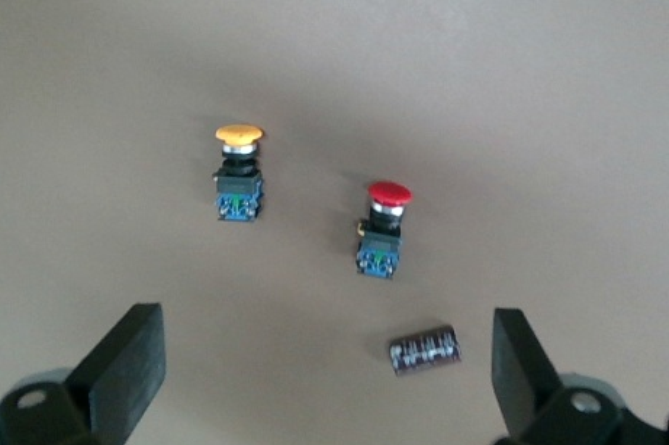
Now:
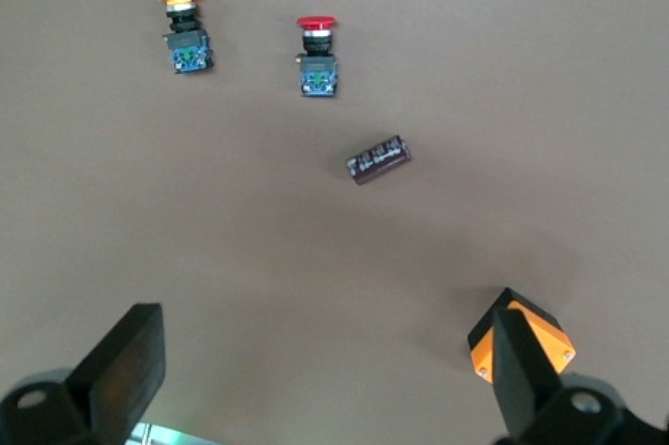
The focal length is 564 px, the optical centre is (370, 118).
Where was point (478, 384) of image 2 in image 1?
out of view
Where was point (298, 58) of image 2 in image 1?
[360, 229]
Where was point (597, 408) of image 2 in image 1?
on the gripper
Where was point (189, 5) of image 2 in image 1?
[250, 147]
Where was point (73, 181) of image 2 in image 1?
[71, 303]
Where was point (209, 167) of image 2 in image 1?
[231, 319]
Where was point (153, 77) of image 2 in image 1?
[189, 210]
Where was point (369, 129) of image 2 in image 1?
[421, 315]
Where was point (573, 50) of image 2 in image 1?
[666, 275]
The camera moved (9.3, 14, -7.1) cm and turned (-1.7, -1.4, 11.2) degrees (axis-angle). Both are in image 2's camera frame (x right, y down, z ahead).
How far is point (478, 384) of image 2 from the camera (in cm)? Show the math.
Match in image 1: out of view, so can't triangulate
Depth by eye ≈ 63.6 cm
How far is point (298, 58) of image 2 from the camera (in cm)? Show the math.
Match in image 1: (360, 229)
Lens distortion: small
Without the rotation = (360, 229) rotated by (1.7, 1.4, -11.2) degrees = (394, 210)
Disparity in y = 210 − 58 = 152 px
Pixels from centre = 210 − 118 = 92 px
Depth = (focal length × move down − pixels from centre × move ahead) / disparity = (564 × 14 − 92 × (-7.1)) / 152 = (7896 − (-653.2)) / 152 = 8549.2 / 152 = 56.2 cm
